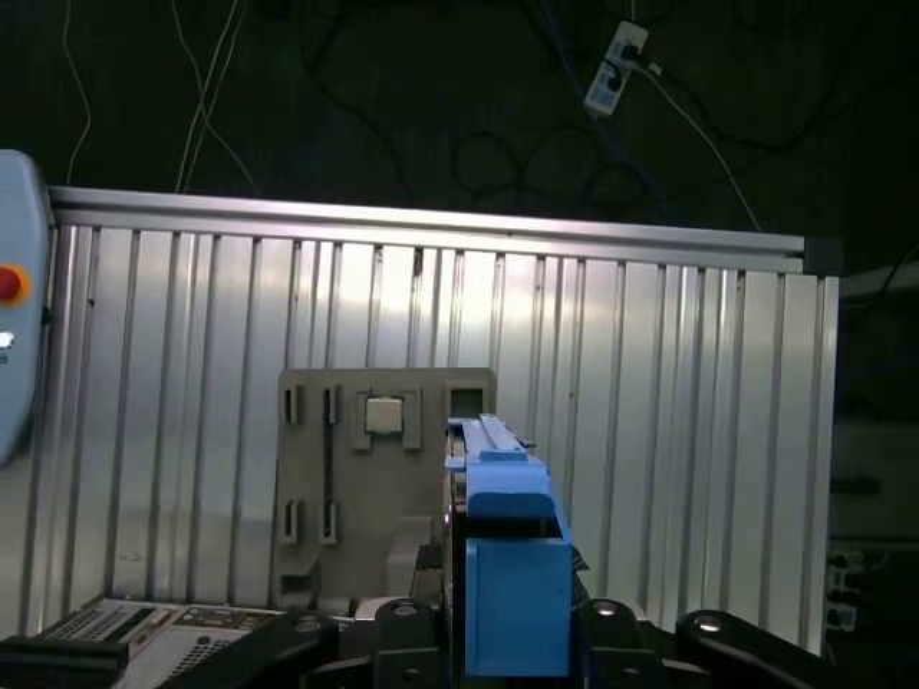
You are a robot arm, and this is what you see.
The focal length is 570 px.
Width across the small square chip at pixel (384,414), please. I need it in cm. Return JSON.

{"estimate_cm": 3.3}

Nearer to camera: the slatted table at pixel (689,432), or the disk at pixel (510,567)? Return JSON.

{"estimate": "disk"}

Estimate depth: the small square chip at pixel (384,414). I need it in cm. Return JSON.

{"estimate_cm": 53.2}

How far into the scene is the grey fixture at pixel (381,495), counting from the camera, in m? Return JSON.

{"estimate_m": 0.542}

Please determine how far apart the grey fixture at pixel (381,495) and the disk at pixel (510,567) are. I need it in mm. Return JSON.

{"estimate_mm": 447}

